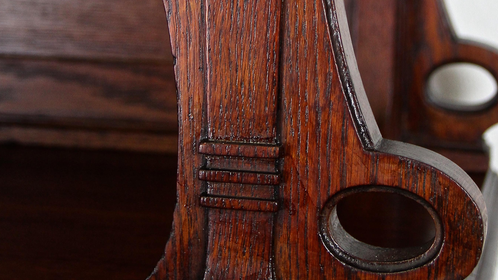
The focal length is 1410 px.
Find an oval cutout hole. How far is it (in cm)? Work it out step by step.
Location: (380, 228)
Endpoints: (321, 222), (440, 236)
Size in the image = sqrt((440 - 321)**2 + (236 - 222)**2) = 120 px
Actual size ~ 4.4 cm
Distance = focal length * actual size / size in the image = 1410 * 4.4 / 120 = 51.7 cm
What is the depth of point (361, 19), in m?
0.646
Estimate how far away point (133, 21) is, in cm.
63.2
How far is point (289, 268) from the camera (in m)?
0.413
